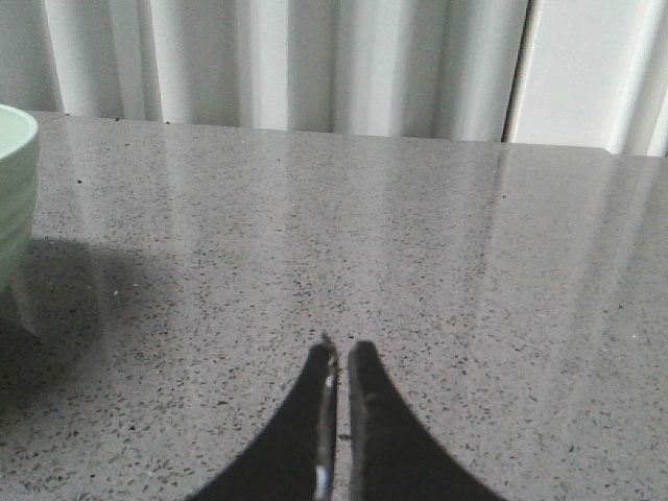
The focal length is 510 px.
closest between the surface at [185, 191] and the surface at [442, 332]:
the surface at [442, 332]
farther item, the surface at [103, 440] vs the surface at [420, 95]:
the surface at [420, 95]
lens-to-surface at [643, 45] distance:
56.0 centimeters
